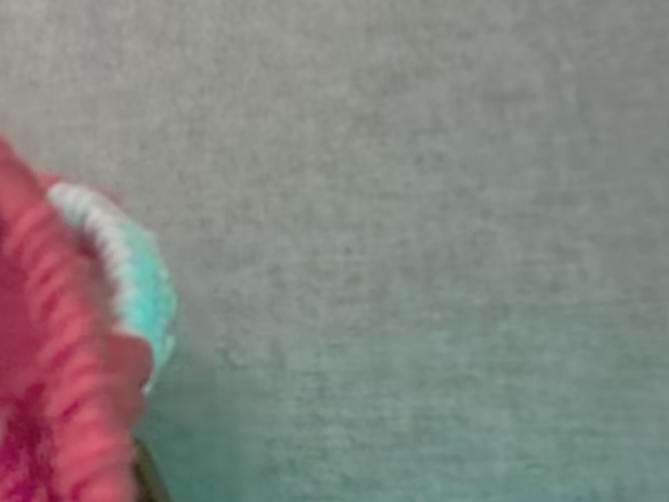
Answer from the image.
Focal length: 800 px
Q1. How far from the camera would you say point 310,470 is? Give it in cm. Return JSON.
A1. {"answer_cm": 11.6}

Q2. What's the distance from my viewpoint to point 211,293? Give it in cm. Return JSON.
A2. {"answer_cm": 13.0}

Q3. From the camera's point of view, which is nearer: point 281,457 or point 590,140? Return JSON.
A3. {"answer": "point 281,457"}

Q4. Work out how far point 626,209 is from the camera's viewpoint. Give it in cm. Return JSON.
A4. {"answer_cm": 13.4}

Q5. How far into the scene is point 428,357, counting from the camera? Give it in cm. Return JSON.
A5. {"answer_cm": 12.4}

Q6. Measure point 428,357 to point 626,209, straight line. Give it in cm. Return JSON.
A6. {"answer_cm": 3.4}

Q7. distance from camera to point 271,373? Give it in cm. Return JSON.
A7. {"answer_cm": 12.3}

